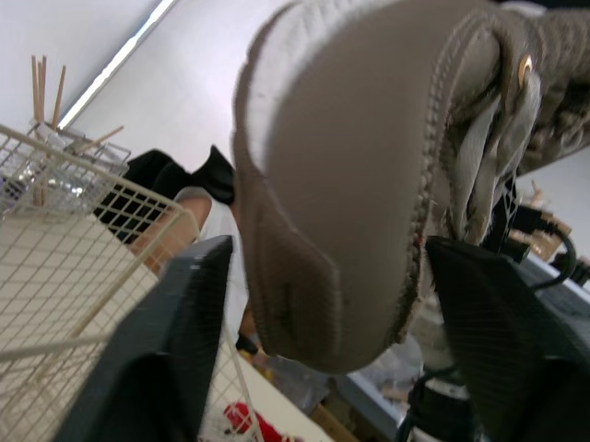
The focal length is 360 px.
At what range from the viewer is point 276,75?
0.085 meters

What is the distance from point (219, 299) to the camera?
0.086m

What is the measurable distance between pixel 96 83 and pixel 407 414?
0.973 metres

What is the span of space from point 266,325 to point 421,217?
4.5cm

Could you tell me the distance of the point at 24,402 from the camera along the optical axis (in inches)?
12.13

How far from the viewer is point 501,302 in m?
0.068

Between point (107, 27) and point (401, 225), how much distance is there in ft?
3.399

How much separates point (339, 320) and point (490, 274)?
0.033m

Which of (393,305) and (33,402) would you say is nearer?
(393,305)

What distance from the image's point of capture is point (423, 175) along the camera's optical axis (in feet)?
0.274

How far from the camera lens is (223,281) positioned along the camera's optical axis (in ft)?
0.289

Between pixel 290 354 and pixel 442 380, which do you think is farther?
pixel 442 380

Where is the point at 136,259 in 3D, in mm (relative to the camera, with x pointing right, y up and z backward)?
(-135, -33, -305)

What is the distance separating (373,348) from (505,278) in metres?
0.036

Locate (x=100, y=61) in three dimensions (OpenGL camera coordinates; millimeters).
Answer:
(-485, 393, -891)

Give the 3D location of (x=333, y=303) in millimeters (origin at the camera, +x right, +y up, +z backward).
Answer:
(8, -18, -76)

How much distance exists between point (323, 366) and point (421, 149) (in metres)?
0.059

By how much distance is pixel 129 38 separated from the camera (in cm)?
90.6

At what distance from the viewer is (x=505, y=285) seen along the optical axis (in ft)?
0.236

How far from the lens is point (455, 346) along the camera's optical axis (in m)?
0.085
